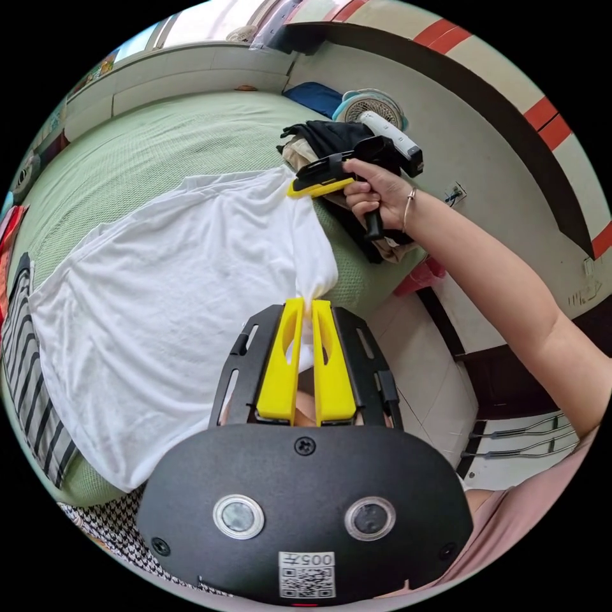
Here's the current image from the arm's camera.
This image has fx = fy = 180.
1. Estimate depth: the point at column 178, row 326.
21.4 centimeters
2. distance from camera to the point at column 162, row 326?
20.6 centimeters
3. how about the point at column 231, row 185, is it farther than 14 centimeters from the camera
Yes
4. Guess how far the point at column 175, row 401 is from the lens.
18.5 centimeters
